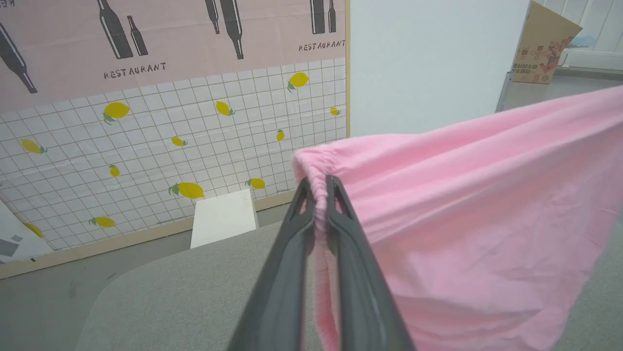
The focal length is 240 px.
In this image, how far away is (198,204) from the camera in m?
0.978

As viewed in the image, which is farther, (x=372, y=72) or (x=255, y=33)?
(x=372, y=72)

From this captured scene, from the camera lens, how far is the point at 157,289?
0.434 meters

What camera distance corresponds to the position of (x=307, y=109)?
0.933m

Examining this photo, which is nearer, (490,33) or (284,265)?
(284,265)

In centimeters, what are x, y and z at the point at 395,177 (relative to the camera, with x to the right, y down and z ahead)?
(4.6, 0.6, 12.9)

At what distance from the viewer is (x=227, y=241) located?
522 mm

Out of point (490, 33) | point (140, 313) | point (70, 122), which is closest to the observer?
point (140, 313)

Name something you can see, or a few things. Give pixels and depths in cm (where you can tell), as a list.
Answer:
- waistband (316, 171)
- cardboard box (542, 46)
- lemon-patterned tiled wall panel (146, 161): 83.4 cm

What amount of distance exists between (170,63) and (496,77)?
1.725 metres

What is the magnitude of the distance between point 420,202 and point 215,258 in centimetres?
47.2

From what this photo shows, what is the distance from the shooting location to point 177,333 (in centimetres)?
36.2

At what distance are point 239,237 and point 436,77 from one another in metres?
1.276

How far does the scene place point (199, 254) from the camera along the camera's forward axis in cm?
49.8

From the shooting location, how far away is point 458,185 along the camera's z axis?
0.131 meters

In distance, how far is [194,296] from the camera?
41.2cm

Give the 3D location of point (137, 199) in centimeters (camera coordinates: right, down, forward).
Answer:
(-66.4, 12.3, 89.4)

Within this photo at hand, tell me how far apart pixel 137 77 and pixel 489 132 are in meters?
0.875
